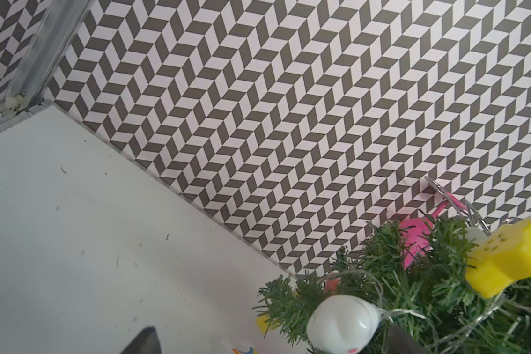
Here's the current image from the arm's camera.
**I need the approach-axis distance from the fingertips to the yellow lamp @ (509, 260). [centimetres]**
7.1

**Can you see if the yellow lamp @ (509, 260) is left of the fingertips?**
No.

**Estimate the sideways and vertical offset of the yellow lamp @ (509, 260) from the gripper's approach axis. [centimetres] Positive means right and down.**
(15.2, 4.8)

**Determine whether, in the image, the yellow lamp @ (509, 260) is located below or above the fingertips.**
Above.

